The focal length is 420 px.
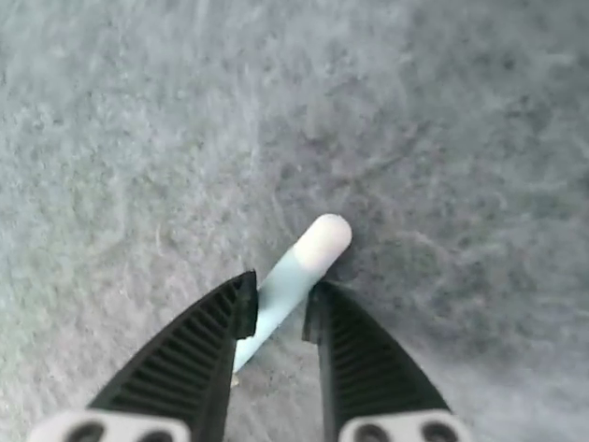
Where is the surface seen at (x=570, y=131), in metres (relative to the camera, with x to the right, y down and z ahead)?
(0.056, -0.018, 0.085)

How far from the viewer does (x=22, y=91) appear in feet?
0.583

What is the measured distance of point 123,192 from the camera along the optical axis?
15.5 cm

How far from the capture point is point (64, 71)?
16.2 cm

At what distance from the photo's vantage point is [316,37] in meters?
0.110

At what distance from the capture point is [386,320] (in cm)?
10.9

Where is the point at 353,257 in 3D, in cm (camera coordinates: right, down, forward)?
(1.6, 1.0, 11.2)

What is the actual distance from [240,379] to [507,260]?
89 mm

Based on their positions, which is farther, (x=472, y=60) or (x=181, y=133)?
(x=181, y=133)

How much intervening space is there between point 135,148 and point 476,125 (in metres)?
0.111

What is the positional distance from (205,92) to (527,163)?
0.298ft

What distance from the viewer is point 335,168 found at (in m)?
0.111

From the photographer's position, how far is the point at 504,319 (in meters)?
0.095

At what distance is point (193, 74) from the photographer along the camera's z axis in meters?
0.131

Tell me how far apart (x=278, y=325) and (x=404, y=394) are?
0.049 m

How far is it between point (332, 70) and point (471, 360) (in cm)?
7.9

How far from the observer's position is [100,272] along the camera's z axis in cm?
16.9

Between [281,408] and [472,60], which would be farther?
[281,408]

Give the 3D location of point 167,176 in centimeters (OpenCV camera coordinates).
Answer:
(-4.2, -1.5, 14.2)

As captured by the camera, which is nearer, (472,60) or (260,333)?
(472,60)

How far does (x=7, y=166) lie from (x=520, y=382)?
8.35 inches
